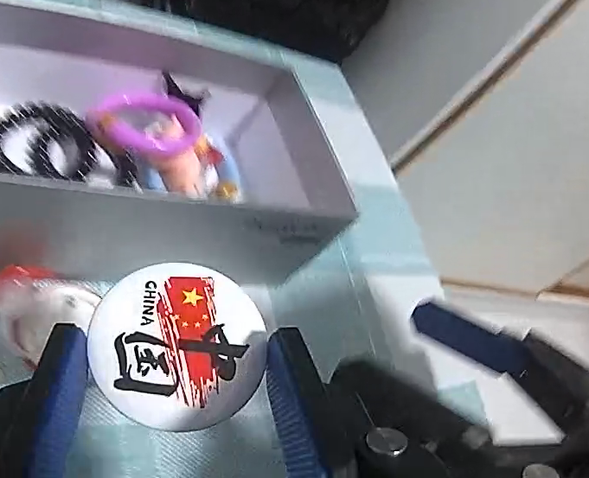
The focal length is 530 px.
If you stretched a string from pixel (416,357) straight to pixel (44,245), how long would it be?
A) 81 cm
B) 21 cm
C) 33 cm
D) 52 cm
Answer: B
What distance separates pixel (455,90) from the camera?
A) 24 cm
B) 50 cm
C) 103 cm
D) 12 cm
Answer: B
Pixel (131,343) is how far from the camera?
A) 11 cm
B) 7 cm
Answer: A
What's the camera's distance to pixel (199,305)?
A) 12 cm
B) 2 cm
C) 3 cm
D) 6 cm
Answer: A
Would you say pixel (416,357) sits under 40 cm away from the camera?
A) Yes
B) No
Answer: A
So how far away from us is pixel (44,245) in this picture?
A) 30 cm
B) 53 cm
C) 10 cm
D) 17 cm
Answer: D
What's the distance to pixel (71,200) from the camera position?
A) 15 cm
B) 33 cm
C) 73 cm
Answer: A
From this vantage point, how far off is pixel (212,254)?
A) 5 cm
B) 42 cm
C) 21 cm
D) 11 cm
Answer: C
